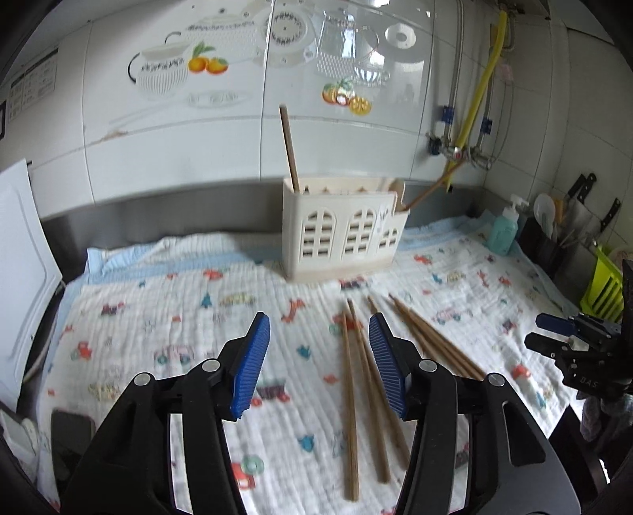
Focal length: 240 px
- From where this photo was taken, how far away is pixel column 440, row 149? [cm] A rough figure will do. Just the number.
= 46
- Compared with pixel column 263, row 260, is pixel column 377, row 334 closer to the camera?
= Yep.
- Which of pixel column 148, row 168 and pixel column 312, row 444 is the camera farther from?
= pixel column 148, row 168
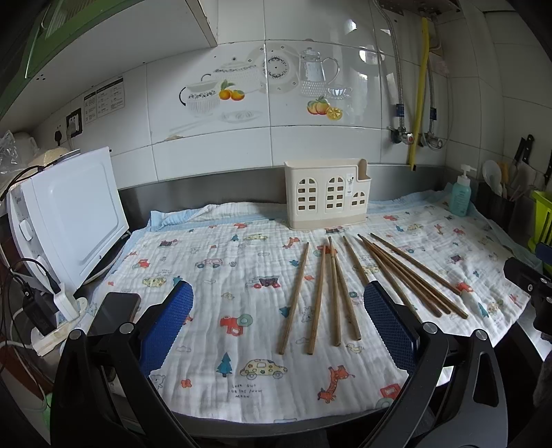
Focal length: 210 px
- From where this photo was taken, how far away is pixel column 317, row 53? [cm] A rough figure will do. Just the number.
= 43
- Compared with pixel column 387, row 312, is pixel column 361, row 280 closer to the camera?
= Nope.
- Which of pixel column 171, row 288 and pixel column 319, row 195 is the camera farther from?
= pixel column 319, row 195
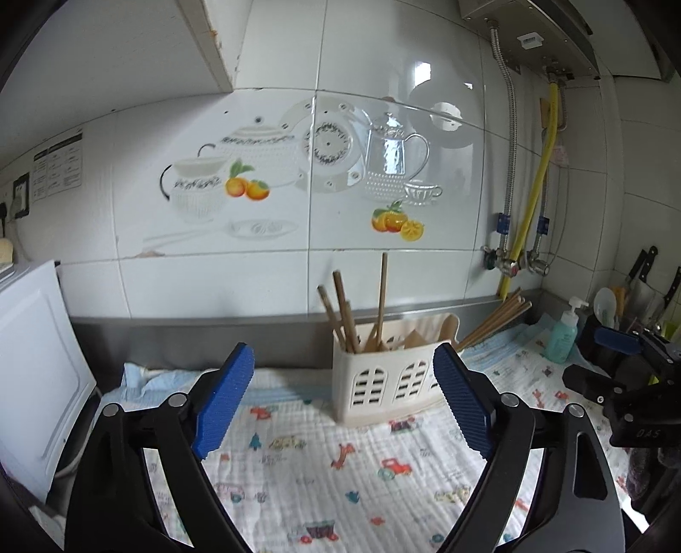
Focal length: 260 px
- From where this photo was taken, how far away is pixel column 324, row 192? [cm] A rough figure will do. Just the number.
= 38
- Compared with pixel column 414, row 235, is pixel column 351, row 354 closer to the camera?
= Yep.
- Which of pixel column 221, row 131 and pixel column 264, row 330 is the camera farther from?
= pixel column 264, row 330
